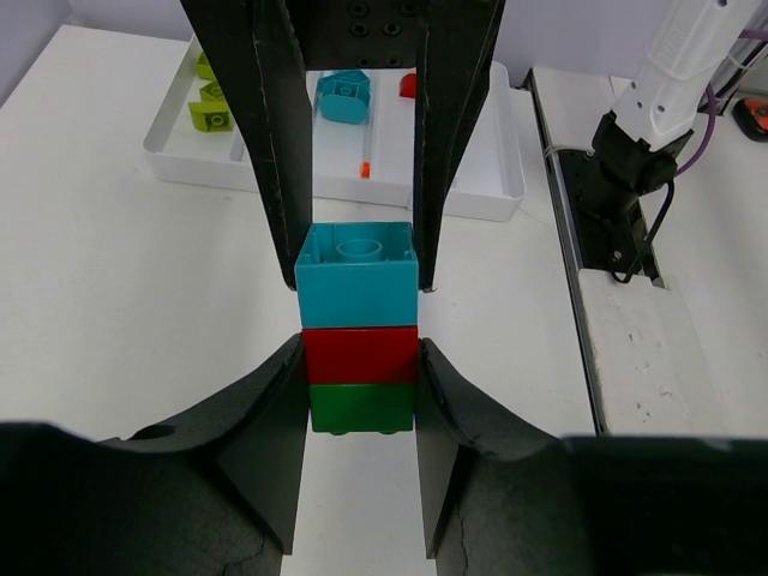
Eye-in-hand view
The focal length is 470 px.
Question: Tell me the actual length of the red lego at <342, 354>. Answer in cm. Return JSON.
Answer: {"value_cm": 3.0}

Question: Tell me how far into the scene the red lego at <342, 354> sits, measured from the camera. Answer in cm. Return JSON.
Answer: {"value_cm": 13.1}

